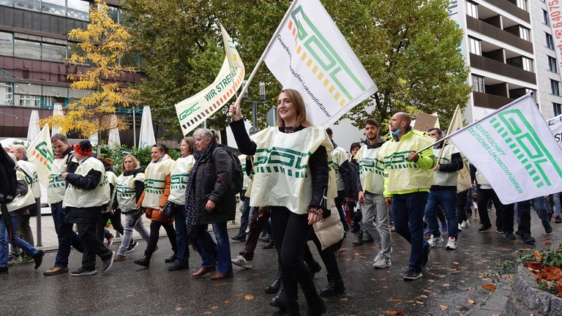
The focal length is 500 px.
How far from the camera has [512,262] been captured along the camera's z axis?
16.6 feet

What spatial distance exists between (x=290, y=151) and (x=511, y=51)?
47720mm

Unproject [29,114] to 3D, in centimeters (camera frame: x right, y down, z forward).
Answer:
(-1600, -277, 3192)

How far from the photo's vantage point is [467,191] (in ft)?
35.9

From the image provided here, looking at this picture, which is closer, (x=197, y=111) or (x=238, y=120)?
(x=238, y=120)

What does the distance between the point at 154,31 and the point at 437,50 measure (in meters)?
15.7

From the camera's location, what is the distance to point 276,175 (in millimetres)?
4242

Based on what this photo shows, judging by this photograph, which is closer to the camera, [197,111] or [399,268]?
[399,268]

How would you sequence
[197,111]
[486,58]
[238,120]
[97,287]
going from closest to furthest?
[238,120]
[97,287]
[197,111]
[486,58]

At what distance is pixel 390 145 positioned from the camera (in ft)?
20.9

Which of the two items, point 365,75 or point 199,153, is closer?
point 365,75

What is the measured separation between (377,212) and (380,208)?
0.35ft

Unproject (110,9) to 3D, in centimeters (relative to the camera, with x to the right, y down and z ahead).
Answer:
(-1219, -1062, 3578)

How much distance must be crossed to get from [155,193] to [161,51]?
21.0m

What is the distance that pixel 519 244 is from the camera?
8531 mm

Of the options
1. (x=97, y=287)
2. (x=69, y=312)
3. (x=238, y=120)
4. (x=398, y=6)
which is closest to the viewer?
(x=238, y=120)

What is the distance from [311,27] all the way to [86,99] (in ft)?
74.3

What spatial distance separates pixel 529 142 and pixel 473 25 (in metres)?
39.3

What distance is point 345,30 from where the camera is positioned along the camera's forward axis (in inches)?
848

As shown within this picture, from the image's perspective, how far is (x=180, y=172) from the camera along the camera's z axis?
7.19 m

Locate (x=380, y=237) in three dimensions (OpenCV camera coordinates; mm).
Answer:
(1395, 1117, 7059)

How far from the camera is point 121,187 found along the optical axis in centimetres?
865

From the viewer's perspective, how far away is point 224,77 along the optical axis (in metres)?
7.80
